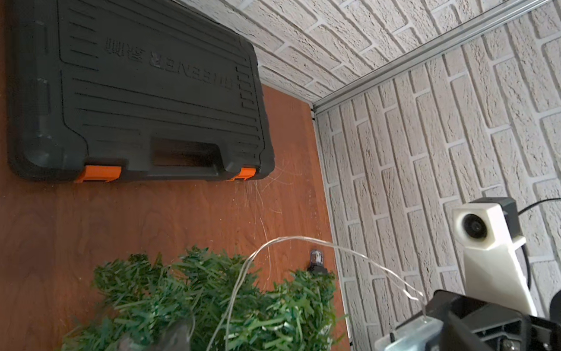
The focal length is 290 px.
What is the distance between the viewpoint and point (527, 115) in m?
0.550

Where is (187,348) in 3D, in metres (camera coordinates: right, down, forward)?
(-0.029, 0.051, 0.100)

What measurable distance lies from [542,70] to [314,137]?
1.793 ft

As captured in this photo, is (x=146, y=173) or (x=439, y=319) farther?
(x=146, y=173)

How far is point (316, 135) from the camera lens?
0.920 m

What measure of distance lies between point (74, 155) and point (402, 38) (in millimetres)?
664

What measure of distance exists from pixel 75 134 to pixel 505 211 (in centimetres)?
43.8

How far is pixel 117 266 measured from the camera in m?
0.265

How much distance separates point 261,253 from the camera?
59.5 centimetres

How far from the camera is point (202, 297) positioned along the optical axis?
0.734 ft

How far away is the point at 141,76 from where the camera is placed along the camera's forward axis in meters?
0.421

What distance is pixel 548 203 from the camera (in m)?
0.520

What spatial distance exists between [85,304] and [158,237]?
110 mm

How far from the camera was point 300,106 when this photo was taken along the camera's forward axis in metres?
0.822

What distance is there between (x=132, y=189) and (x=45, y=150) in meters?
0.134

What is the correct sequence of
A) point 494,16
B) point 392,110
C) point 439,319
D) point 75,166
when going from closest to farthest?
point 439,319 < point 75,166 < point 494,16 < point 392,110

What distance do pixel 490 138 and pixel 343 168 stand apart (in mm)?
392

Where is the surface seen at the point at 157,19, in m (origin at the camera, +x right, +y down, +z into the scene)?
(-0.183, -0.222, 0.460)

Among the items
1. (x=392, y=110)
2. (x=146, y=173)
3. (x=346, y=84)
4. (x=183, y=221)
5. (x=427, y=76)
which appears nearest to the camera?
(x=146, y=173)

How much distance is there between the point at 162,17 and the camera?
467 mm

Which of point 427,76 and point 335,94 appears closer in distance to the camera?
point 427,76

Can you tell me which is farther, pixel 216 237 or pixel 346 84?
pixel 346 84

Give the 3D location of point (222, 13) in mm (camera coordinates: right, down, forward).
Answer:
(-105, -283, 549)
